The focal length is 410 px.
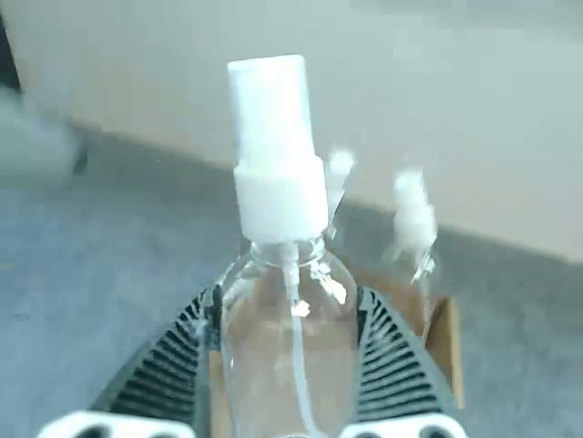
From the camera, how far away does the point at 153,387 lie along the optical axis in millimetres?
84

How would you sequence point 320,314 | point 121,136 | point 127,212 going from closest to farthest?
point 320,314 < point 127,212 < point 121,136

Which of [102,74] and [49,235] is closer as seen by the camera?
[49,235]

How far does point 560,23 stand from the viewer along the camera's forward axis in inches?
13.38

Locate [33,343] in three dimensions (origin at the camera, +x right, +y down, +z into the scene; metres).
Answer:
(-0.191, 0.088, 0.293)

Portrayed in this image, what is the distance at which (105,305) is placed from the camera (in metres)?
0.328

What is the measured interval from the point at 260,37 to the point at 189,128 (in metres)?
0.164

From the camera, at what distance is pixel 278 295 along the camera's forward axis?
0.111 metres

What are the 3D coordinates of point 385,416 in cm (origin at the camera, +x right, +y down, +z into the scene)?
(1.7, 3.9, 8.1)

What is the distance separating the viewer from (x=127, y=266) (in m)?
0.368

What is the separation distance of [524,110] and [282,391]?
372 millimetres

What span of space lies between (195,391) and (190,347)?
0.012 metres

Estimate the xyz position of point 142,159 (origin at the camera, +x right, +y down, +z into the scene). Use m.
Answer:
(-0.209, -0.079, 0.541)

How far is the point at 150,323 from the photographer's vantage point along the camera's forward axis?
316 mm

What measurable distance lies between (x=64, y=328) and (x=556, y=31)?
0.459 meters

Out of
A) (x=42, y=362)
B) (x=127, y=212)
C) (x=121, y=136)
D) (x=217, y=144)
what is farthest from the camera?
(x=121, y=136)

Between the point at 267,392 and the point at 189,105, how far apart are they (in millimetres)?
483

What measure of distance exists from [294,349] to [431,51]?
36.2 centimetres

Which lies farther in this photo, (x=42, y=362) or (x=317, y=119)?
(x=317, y=119)

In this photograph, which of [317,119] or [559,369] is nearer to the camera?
[559,369]

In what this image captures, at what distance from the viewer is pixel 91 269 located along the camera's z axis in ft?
1.185

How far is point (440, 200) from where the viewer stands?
0.457 metres

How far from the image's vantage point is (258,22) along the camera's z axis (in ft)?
1.468
